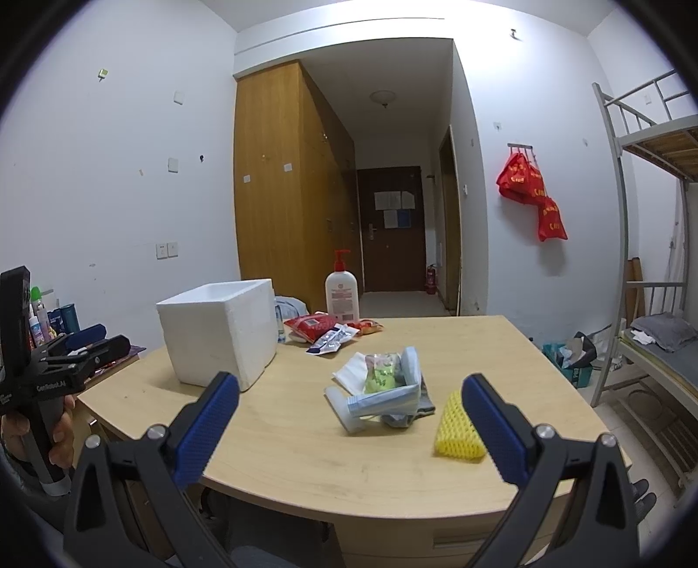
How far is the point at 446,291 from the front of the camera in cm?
324.1

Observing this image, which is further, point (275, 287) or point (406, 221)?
point (406, 221)

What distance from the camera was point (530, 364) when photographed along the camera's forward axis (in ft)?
1.334

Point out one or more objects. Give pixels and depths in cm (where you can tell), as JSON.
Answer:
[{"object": "pump bottle", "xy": [343, 293], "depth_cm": 67.6}, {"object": "yellow foam net", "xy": [458, 431]}, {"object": "pale blue pack", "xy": [393, 400], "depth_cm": 29.7}, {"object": "white foam box", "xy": [218, 332], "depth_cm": 38.4}, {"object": "wooden table", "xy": [349, 459], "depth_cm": 26.4}, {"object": "green-and-pink packet", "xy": [383, 372], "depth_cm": 37.4}]

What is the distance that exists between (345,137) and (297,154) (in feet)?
6.445

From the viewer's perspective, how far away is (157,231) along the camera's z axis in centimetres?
118.9

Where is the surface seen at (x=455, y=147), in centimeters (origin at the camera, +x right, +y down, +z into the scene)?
(98.8, -141.0, 208.0)

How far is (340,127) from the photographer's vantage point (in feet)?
9.685

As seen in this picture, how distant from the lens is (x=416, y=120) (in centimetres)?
301.1

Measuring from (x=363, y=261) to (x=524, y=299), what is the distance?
10.086 feet

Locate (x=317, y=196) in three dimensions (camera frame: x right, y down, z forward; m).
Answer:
(-0.277, -0.875, 2.192)

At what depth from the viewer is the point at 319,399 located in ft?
1.285

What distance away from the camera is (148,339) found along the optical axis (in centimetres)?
113.3

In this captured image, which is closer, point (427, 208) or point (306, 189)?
point (306, 189)

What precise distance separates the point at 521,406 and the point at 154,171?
1.804 meters

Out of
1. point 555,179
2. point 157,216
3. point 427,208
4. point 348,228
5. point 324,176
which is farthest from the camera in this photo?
point 427,208

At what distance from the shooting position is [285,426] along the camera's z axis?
326 millimetres

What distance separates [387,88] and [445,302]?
8.805 feet
